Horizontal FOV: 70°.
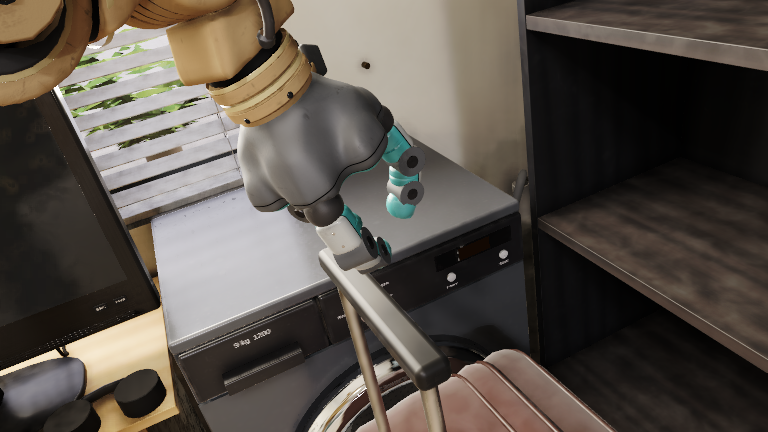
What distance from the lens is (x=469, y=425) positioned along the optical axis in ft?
2.45

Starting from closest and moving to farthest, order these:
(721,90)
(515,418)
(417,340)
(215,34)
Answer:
(215,34) → (417,340) → (515,418) → (721,90)

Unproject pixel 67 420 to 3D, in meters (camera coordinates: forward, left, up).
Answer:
(0.810, 0.463, -0.299)

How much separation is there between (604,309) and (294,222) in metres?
0.65

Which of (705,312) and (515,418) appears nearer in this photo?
(705,312)

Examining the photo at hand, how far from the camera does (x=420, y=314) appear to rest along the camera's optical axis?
946 mm

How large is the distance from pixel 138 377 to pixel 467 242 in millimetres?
564

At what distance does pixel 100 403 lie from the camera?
881mm

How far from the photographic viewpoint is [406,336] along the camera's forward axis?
404mm

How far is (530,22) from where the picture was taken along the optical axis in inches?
30.75

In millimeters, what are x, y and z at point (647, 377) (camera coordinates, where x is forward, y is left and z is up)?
(1061, -505, -310)

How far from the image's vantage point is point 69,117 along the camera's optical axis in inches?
29.91

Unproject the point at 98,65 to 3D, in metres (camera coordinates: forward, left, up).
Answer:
(1.056, 0.545, 0.287)

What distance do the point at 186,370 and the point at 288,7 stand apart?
63.6cm

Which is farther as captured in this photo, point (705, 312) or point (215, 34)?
point (705, 312)

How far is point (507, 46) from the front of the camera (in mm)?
1339

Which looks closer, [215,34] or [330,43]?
[215,34]

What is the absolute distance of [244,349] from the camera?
82.4 centimetres

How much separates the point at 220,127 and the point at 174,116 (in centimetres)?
9.3

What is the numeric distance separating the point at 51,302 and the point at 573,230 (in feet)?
2.69

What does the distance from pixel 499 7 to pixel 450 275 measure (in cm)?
70.6

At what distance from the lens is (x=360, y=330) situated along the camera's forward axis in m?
0.56

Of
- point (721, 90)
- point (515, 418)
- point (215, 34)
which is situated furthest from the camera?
point (721, 90)
